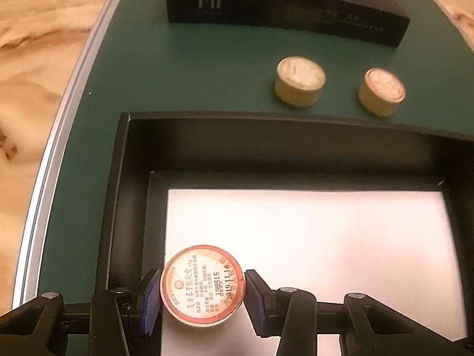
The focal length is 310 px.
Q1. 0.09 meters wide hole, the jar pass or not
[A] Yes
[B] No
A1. A

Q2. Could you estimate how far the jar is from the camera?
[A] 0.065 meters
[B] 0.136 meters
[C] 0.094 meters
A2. B

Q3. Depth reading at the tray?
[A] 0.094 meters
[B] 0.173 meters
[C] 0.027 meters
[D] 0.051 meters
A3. B

